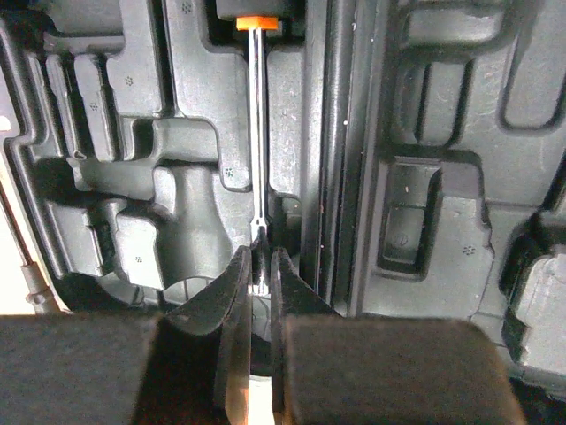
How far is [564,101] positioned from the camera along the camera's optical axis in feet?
0.31

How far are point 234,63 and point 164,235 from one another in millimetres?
72

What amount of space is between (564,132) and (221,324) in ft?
0.34

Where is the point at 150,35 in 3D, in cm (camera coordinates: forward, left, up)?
(10.7, 4.1, 5.5)

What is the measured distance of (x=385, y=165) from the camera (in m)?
0.12

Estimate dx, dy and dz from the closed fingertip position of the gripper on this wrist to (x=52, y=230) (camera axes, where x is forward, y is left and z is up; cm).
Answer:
(0.7, 9.8, 1.0)

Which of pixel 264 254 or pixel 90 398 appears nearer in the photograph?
pixel 90 398

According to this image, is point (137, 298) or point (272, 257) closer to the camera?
point (272, 257)

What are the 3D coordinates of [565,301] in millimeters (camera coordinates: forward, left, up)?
(101, -85, -27)

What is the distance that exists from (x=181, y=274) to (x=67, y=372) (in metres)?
0.13

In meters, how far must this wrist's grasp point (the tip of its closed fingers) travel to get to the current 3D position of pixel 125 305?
0.09

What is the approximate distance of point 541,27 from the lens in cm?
8.9

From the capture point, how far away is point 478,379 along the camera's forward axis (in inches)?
1.19

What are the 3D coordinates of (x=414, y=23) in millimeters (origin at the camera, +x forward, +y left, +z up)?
(98, -39, 54)

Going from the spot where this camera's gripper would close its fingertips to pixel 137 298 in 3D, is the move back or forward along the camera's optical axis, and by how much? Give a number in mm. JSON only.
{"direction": "forward", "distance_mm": 33}

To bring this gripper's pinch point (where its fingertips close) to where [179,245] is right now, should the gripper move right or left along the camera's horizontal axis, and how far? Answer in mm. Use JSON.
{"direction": "left", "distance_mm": 37}

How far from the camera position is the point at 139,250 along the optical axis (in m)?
0.14

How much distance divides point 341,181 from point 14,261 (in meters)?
0.22

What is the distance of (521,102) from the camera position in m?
0.10

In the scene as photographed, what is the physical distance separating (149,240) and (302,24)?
9.8 cm

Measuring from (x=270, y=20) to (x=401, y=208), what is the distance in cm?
7.5

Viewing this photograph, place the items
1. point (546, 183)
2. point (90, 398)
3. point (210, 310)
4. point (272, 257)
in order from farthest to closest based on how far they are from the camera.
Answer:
point (272, 257) > point (546, 183) > point (210, 310) > point (90, 398)

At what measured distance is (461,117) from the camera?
0.10 metres

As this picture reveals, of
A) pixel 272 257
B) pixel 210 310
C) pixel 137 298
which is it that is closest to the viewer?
pixel 210 310

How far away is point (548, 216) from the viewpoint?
103mm

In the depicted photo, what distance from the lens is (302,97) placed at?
11.1 cm
